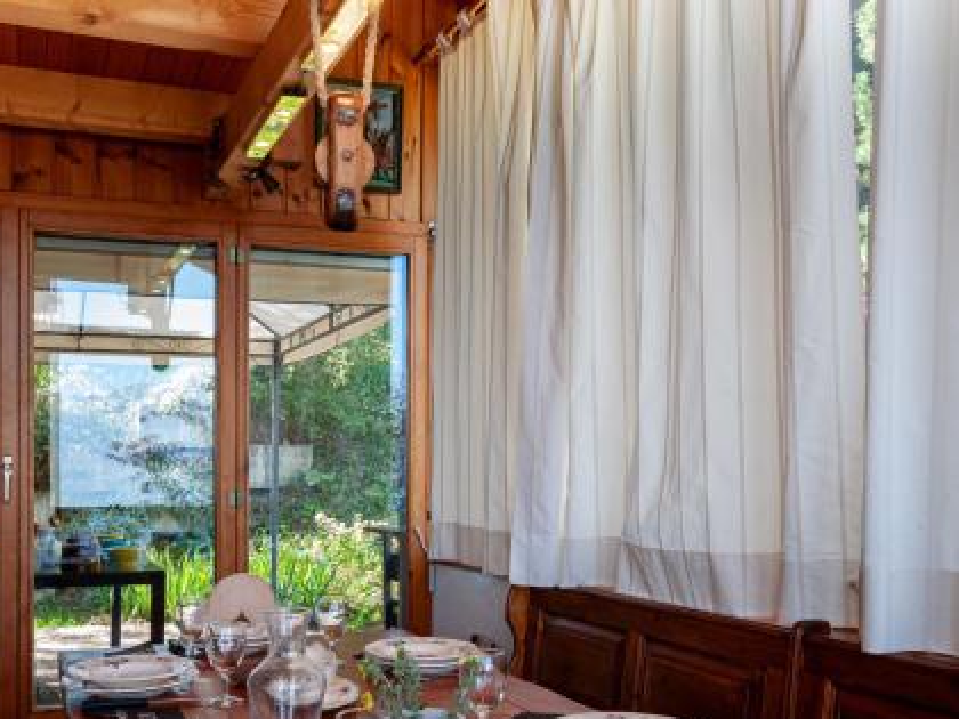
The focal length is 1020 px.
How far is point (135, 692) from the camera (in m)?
2.072
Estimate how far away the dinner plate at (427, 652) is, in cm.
230.9
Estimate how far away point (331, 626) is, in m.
2.223
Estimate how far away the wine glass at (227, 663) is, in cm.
197.9
